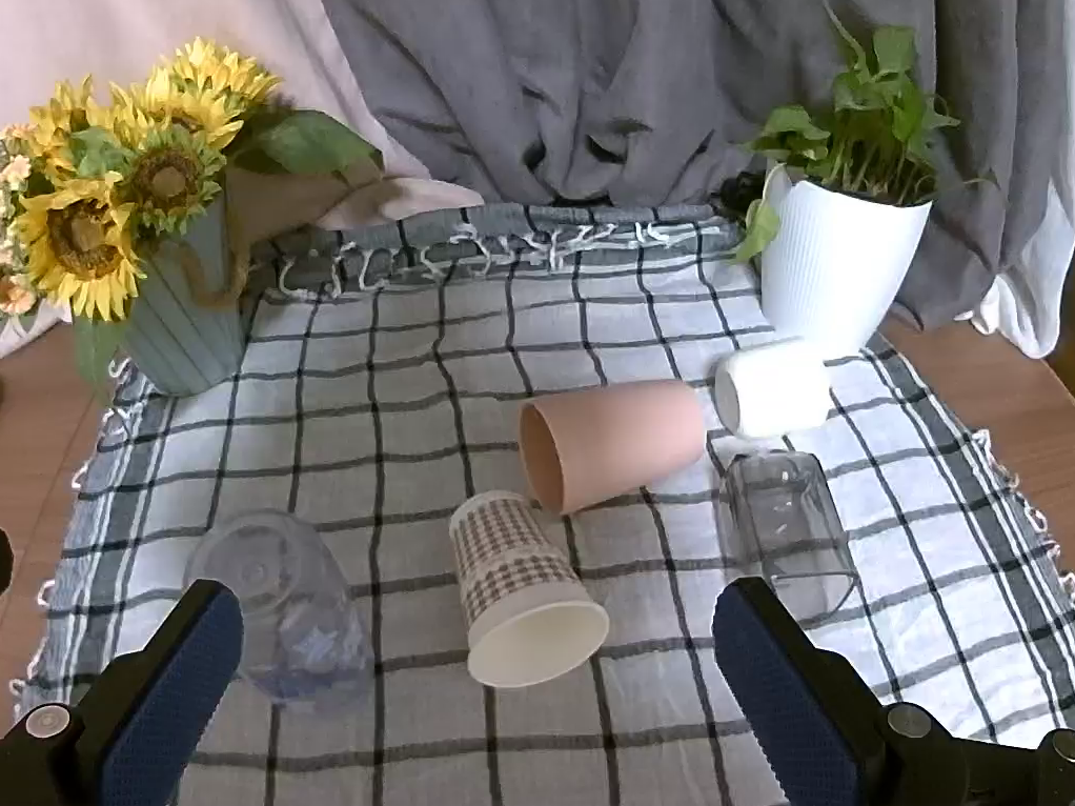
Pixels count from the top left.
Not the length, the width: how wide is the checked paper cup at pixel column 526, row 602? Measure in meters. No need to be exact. 0.06 meters
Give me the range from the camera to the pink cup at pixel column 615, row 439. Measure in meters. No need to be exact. 0.37 meters
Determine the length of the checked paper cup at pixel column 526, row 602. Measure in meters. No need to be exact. 0.11 meters
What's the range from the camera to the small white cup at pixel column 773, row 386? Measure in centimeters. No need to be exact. 40 centimeters
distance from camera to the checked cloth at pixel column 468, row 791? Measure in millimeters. 289 millimeters
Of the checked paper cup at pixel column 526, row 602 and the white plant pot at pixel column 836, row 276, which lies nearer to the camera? The checked paper cup
